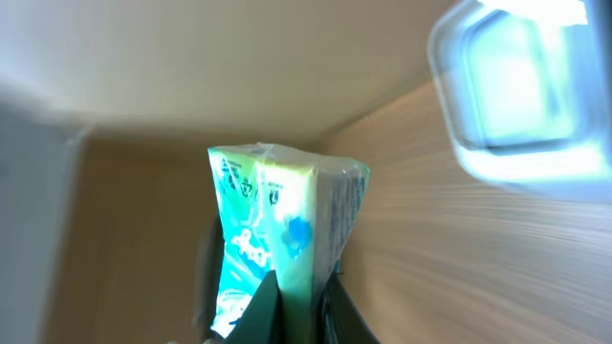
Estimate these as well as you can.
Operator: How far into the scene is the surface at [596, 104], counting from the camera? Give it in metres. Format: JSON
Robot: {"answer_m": 0.139}
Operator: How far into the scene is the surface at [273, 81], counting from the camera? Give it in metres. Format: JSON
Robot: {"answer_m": 0.508}
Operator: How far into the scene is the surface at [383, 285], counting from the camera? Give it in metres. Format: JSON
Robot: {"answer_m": 0.458}
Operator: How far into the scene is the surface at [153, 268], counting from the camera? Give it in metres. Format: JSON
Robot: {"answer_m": 0.912}
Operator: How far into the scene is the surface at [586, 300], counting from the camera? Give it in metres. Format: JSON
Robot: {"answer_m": 0.193}
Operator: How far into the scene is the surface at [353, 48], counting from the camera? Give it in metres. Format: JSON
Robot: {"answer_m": 0.364}
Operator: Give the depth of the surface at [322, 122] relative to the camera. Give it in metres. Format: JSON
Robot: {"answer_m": 0.732}
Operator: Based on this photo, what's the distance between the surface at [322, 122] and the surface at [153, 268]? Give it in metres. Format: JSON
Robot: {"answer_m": 0.657}
